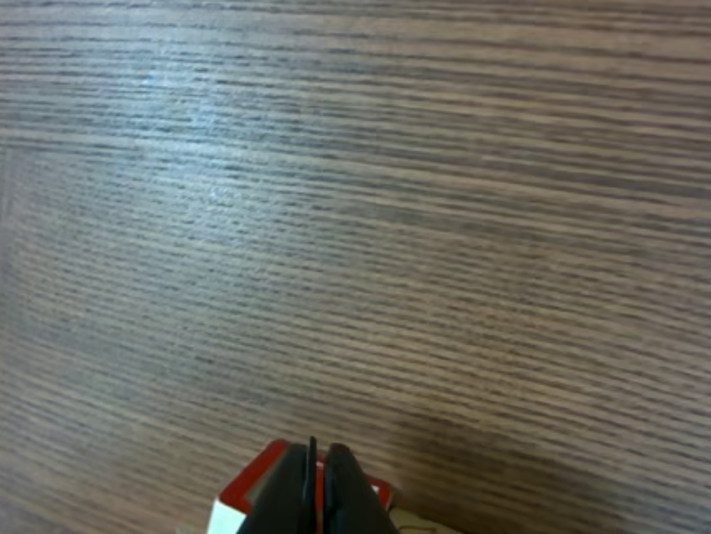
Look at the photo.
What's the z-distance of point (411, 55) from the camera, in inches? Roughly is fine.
I'd say 4 inches.
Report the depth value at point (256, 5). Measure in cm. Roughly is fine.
Depth: 12 centimeters.
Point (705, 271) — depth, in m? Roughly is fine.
It's about 0.10 meters away.
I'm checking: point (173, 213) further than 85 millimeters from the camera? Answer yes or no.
yes
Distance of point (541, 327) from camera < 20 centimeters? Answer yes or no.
yes
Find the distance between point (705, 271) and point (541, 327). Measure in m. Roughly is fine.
They're about 0.03 meters apart.
